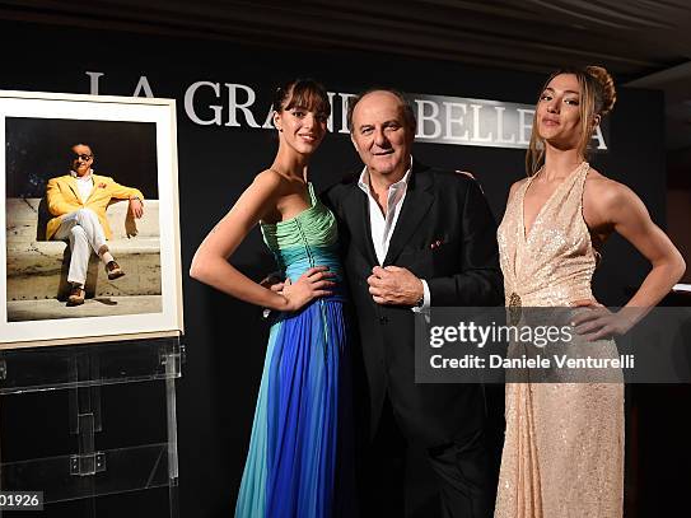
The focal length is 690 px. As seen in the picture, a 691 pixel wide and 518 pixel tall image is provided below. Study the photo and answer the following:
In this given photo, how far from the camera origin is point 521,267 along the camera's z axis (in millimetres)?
2454

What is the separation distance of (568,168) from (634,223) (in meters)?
0.30

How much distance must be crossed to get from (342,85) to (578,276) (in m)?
1.51

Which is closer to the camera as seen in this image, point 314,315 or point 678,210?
point 314,315

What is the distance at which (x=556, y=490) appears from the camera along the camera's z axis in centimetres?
241

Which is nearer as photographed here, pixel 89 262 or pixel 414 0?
pixel 89 262

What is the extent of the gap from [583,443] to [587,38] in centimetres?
222

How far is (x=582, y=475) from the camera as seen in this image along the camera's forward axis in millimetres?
2374

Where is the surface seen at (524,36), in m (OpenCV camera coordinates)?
(0.91, -1.13, 3.50)

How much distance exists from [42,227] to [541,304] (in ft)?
5.77

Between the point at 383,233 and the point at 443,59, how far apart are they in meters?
1.28

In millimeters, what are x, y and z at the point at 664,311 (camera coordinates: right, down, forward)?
(1615, 264, 3478)

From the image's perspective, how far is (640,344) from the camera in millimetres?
3494

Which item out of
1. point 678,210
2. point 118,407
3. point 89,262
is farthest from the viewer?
point 678,210

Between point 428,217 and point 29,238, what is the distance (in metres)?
1.43

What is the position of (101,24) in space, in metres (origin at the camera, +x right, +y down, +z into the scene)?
(-1.03, -0.99, 2.91)

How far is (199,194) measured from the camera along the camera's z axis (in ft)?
10.1

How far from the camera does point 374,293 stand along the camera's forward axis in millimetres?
2611

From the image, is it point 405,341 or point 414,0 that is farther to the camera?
point 414,0

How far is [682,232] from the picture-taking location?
12.5ft

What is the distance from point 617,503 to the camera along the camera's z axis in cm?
241

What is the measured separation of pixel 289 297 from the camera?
102 inches

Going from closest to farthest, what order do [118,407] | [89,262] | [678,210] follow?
[89,262]
[118,407]
[678,210]
